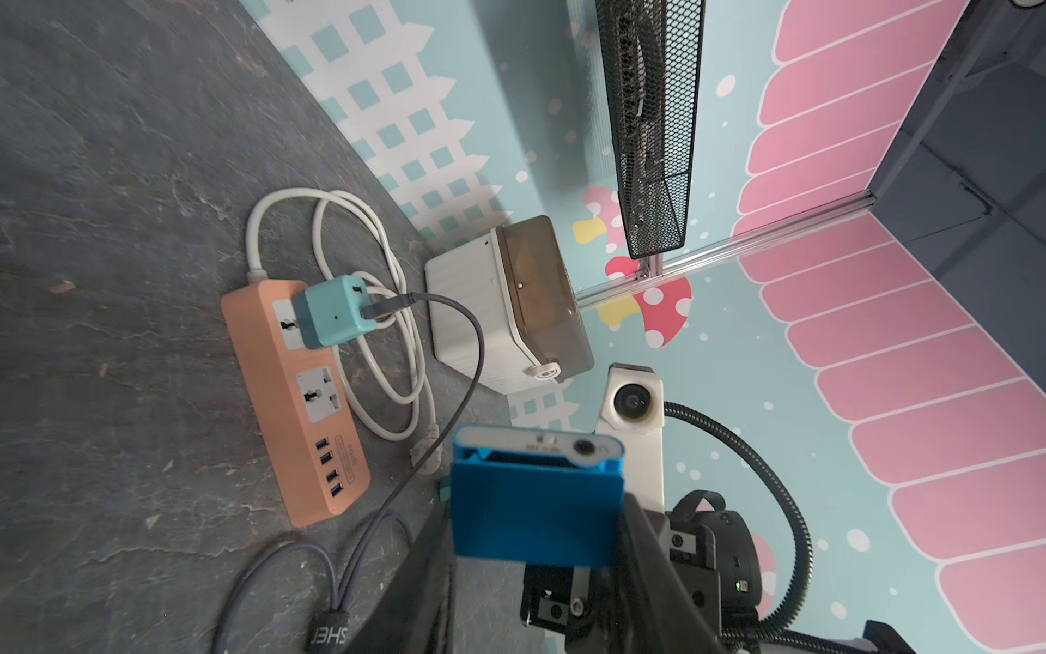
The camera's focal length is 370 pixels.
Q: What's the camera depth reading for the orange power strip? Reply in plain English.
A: The orange power strip appears at a camera distance of 24.3 cm.
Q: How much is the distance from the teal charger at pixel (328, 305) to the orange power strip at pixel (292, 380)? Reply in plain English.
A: The distance of the teal charger at pixel (328, 305) from the orange power strip at pixel (292, 380) is about 5.2 cm.
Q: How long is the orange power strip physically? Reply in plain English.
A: Lengthwise, the orange power strip comes in at around 15.4 cm.
